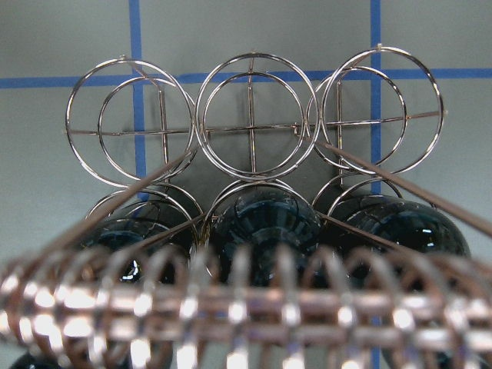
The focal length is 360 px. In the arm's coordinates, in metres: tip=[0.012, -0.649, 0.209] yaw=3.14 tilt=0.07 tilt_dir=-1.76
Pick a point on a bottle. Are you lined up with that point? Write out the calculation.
Bottle: at (265, 217)
Going straight down, the gripper lands at: (257, 237)
Gap right in the image ≈ -0.002 m
Gap up in the image ≈ 0.041 m
Image right, in the arm's axes = (cos(yaw), sin(yaw)) = (cos(3.14), sin(3.14)) = (-1.000, 0.002)
Image up, in the arm's axes = (-sin(yaw), cos(yaw)) = (-0.002, -1.000)
Move = gap right · image right + gap up · image up = -0.002 · (-1.000, 0.002) + 0.041 · (-0.002, -1.000) = (0.002, -0.041) m
New position = tip + move = (0.012, -0.649) + (0.002, -0.041) = (0.014, -0.690) m
Length of the move = √(0.002² + (-0.041)²) = 0.041 m
Lined up (within 0.02 m)? 0.041 ≥ 0.02, so no
